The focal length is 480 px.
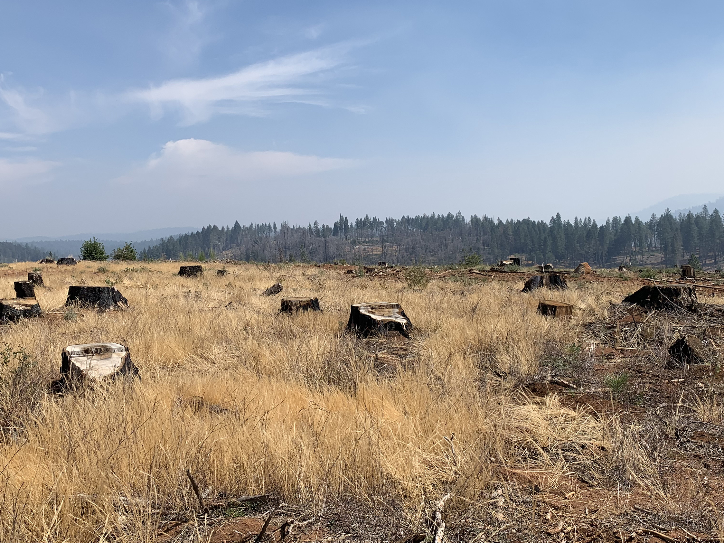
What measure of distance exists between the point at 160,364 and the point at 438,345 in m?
3.07

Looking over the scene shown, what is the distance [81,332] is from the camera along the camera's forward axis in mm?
6487

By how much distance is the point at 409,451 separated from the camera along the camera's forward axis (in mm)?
2720

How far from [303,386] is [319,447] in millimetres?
1477

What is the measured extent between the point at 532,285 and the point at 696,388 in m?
7.27

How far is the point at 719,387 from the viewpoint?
3.97 m

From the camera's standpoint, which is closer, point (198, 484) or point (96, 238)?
point (198, 484)

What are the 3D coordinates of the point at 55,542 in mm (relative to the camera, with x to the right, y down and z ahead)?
(-1207, 1071, 1916)

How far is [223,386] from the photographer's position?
157 inches

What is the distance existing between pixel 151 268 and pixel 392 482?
20.8 metres

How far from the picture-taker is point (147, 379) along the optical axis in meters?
4.14

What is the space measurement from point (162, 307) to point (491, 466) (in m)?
7.47

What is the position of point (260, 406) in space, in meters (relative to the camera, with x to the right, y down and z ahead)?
(-0.72, 0.95, 3.40)

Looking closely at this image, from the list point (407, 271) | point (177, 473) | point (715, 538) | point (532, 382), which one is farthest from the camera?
point (407, 271)

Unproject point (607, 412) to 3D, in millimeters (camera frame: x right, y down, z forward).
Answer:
(1874, 1077, 3620)

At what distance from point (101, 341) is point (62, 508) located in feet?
11.8

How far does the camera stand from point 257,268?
875 inches

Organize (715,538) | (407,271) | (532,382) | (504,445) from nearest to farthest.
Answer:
1. (715,538)
2. (504,445)
3. (532,382)
4. (407,271)

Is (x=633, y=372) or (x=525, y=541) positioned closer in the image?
(x=525, y=541)

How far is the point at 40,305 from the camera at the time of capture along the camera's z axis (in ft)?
28.2

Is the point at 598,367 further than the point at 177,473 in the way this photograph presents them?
Yes

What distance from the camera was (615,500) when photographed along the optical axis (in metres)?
2.39

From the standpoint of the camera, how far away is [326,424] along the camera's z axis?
9.84 feet
